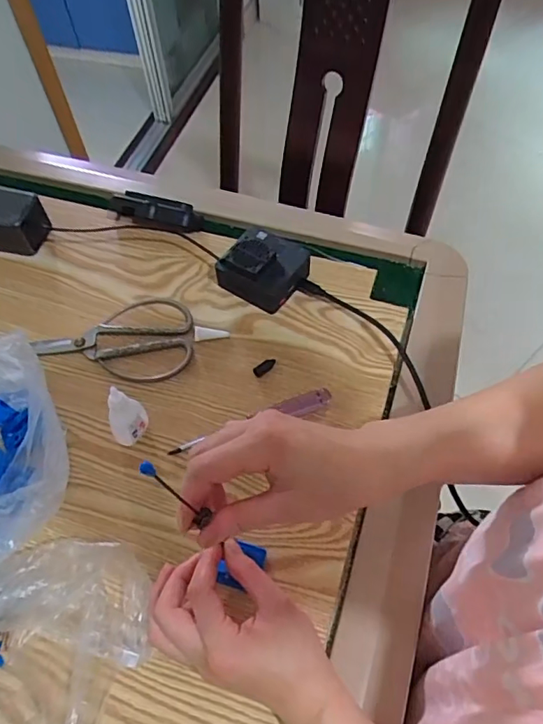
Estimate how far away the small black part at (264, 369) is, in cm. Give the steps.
Opposite edges: (254, 375), (275, 359)
Real size ≈ 2.5 cm
Size in pixels = √((275 - 254)² + (375 - 359)²) = 26 px
Focal length ≈ 520 px
Distance = focal length × real size / size in pixels = 520 × 2.5 / 26 = 50.0 cm
